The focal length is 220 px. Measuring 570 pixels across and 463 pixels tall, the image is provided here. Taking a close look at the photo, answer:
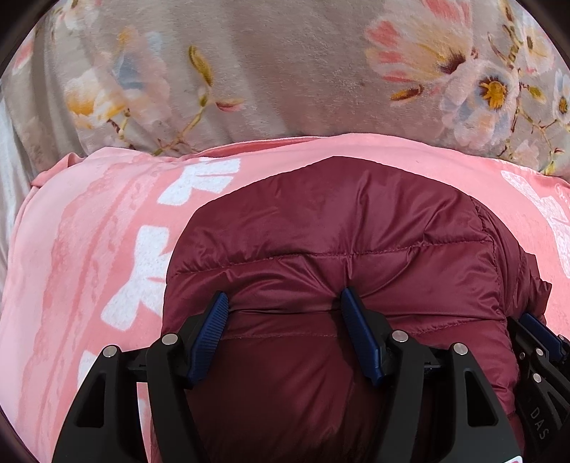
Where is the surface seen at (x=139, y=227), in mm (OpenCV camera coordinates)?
(-162, -5, 208)

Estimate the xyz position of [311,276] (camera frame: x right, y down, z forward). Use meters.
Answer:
(0.013, 0.023, 0.111)

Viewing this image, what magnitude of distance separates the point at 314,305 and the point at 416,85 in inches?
12.79

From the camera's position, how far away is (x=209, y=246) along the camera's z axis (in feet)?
0.412

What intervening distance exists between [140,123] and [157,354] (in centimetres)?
39.8

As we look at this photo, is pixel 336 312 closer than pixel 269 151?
Yes

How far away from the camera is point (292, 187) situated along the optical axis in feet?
0.427

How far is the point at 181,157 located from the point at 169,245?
23.0cm

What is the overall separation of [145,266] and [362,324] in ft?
0.645

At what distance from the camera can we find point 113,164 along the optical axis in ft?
0.912

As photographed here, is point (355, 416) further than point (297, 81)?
No

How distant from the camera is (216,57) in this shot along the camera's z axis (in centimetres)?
21.7

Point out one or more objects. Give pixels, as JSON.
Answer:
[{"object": "pink printed blanket", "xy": [89, 250]}]

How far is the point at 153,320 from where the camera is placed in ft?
0.485

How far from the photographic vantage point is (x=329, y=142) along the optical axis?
0.305 metres

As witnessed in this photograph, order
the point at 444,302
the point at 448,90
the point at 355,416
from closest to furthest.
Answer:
the point at 355,416
the point at 444,302
the point at 448,90

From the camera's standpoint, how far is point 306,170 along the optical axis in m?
0.134

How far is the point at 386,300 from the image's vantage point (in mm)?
100
